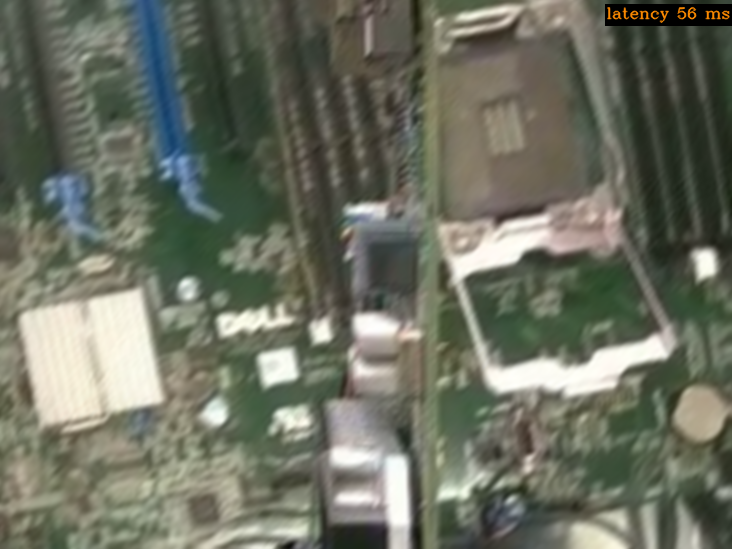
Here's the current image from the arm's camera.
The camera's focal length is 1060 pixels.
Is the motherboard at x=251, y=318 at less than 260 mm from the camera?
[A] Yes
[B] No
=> B
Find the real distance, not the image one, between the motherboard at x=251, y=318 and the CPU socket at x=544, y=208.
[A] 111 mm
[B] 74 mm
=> A
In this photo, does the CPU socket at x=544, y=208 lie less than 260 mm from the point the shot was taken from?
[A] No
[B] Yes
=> A
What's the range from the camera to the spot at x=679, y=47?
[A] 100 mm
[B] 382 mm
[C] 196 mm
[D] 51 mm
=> B
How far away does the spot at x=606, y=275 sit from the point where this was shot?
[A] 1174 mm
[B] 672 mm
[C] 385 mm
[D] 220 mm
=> C
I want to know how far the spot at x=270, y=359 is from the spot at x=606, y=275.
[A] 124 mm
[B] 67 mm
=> A
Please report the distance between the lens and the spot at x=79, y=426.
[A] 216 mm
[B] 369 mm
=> B
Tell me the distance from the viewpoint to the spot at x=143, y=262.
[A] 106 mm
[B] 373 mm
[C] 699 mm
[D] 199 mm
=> B
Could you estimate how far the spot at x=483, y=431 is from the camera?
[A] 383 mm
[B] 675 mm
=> A
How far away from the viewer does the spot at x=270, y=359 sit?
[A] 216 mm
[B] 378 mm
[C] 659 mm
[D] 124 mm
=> B
